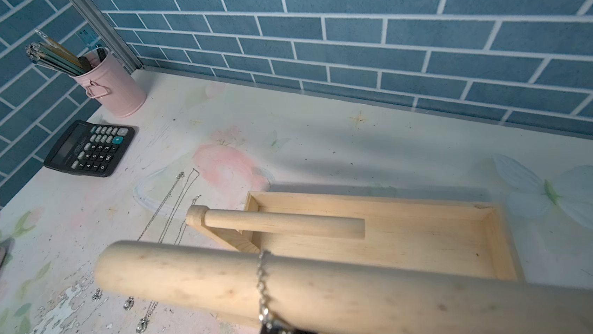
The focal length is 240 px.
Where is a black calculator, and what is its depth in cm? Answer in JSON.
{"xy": [88, 150], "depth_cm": 50.1}
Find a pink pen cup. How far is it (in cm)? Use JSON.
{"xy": [109, 86], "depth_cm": 51.0}
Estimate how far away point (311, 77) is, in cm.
47.1
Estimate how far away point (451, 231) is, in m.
0.29
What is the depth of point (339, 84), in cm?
45.4
